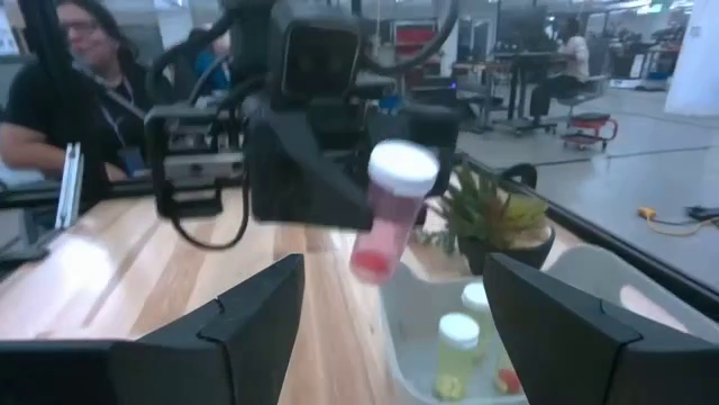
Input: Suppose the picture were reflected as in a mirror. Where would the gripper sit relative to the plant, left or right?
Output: right
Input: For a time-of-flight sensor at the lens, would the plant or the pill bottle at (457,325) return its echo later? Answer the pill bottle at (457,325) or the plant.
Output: the plant
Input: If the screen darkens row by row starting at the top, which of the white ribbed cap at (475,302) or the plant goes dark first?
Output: the plant
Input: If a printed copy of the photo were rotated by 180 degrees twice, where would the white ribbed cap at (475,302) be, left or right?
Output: right
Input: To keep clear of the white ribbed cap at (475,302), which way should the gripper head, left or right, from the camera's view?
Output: left
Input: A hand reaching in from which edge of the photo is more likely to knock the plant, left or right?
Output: right
